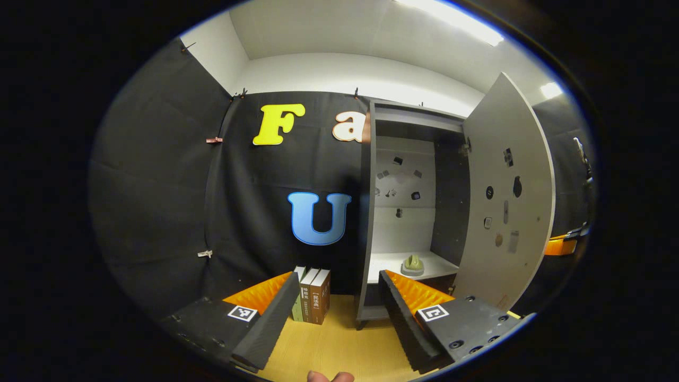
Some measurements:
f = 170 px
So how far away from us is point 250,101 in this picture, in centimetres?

Roughly 81.6 cm.

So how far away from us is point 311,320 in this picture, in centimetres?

Roughly 50.4 cm.

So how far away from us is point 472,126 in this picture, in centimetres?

Roughly 43.0 cm.

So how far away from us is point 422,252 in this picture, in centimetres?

Roughly 71.7 cm.

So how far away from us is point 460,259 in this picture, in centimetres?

Roughly 46.6 cm.

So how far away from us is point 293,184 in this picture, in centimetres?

Roughly 85.1 cm.

